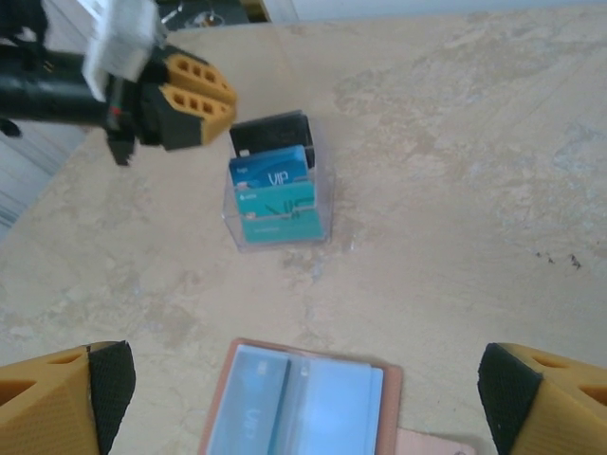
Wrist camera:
> I need the distance between the fingertips and the pale blue card at (248,412). [cm]
25.5
